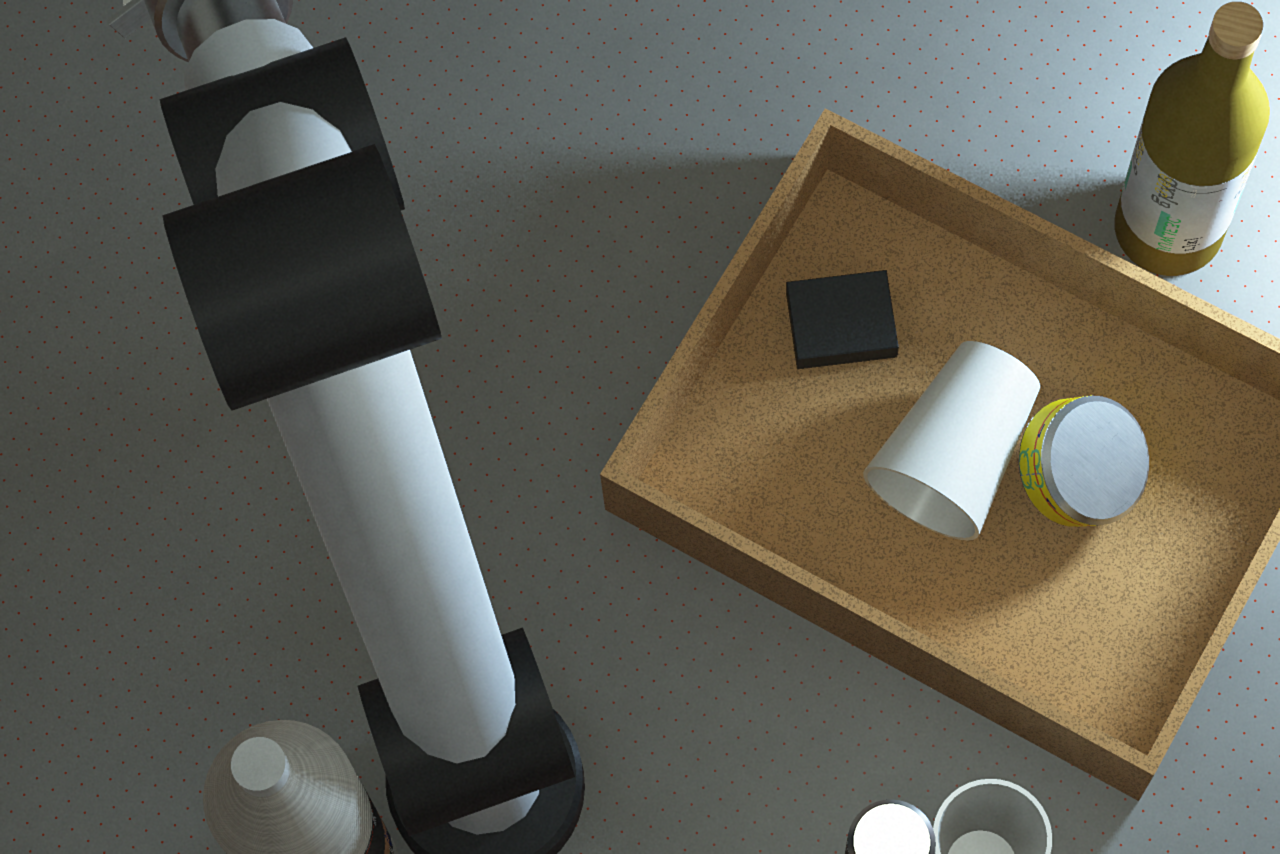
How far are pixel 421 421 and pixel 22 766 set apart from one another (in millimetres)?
593

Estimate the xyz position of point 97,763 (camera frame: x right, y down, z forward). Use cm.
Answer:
(-35.6, 22.1, 194.1)

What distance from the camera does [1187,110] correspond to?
1835 millimetres

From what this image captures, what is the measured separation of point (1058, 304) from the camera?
2023 millimetres

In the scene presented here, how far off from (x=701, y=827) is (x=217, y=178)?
2.003 feet

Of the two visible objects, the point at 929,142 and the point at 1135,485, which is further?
the point at 929,142

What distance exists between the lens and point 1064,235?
196.2cm

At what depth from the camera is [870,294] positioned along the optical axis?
79.06 inches

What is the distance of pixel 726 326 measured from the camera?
2.010 m

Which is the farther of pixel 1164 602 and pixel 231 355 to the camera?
pixel 1164 602

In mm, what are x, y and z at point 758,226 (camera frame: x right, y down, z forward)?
(79, -134, 1972)

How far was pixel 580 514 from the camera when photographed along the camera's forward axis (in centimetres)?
198.7

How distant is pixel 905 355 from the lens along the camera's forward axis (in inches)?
79.31

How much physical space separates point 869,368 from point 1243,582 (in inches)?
11.72

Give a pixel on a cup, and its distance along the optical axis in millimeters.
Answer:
(956, 442), 1907 millimeters

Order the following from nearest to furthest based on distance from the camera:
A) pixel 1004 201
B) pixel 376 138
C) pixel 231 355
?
1. pixel 231 355
2. pixel 376 138
3. pixel 1004 201

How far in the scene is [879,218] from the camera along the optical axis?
2049 mm

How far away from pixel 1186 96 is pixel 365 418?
0.648 metres
